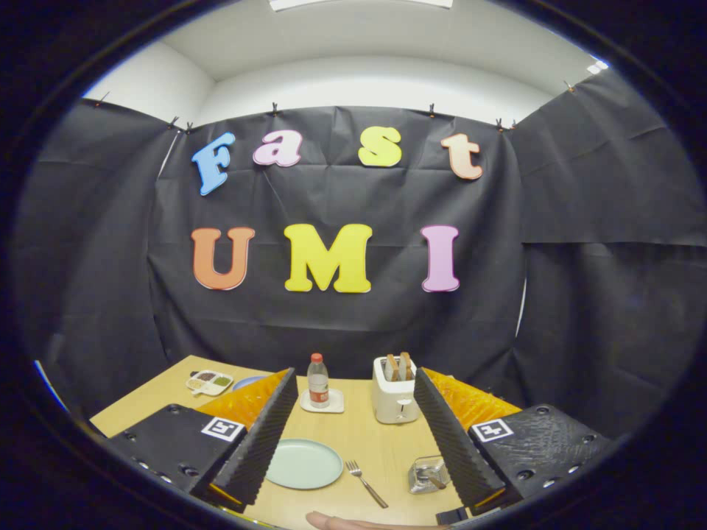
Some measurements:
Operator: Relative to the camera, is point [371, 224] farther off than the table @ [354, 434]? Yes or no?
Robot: yes
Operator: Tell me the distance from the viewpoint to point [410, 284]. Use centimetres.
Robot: Its depth is about 96.6 centimetres.
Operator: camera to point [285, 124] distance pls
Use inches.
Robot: It's about 38.8 inches away.
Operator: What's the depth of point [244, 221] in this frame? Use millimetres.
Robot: Close to 969 millimetres.
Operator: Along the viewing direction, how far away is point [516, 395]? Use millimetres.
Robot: 755 millimetres, roughly.
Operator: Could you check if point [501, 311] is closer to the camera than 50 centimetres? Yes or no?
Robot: no
